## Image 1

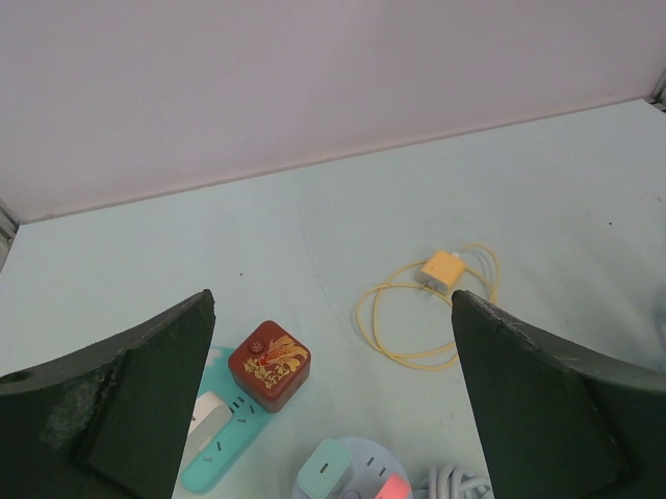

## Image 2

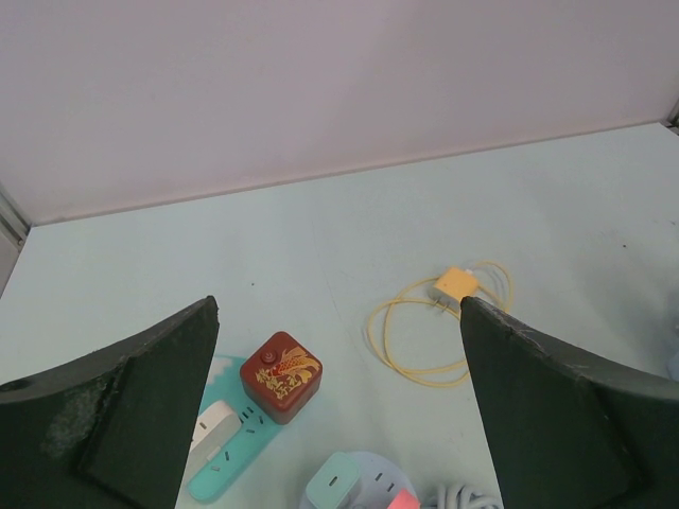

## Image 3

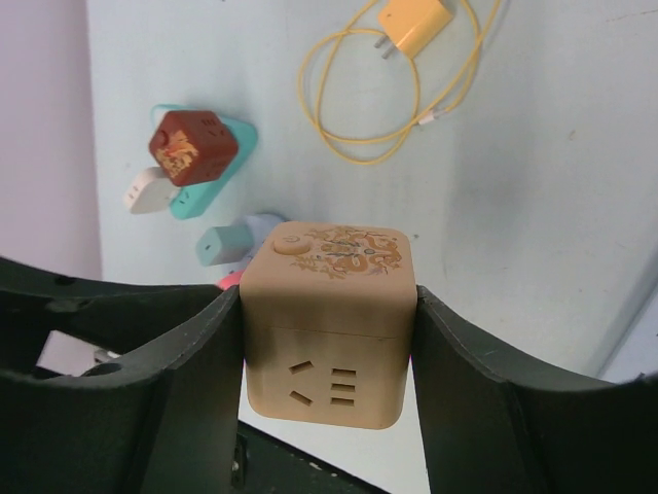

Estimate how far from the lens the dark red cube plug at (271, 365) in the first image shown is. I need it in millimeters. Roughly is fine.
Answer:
Approximately 348 millimeters.
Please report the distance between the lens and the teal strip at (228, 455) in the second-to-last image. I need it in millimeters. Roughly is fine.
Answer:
367 millimeters from the camera.
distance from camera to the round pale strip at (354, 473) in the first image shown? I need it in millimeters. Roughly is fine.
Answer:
I'd say 341 millimeters.
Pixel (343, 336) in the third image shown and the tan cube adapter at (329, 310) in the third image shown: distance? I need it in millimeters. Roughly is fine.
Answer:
My estimate is 10 millimeters.
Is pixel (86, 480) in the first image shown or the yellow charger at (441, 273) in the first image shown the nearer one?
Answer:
Pixel (86, 480) in the first image shown is the nearer one.
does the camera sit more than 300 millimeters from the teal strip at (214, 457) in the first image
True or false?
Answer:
true
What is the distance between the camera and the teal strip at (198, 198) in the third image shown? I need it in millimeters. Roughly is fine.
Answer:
Its depth is about 470 millimeters.
